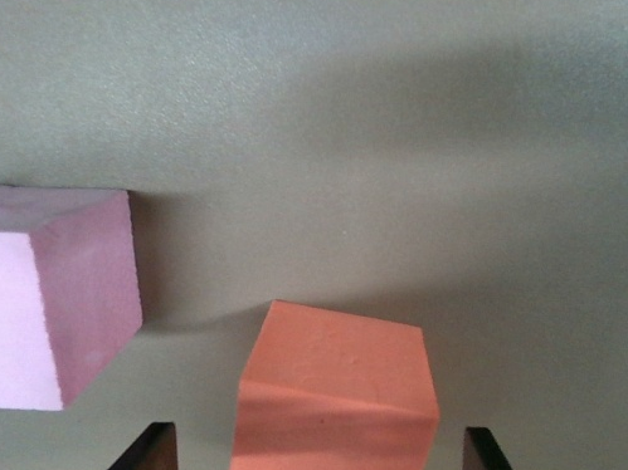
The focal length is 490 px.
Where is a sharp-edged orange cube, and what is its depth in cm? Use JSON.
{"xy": [331, 424], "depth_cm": 15.0}
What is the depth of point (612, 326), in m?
0.200
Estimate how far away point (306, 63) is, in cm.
17.0
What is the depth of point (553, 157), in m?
0.178
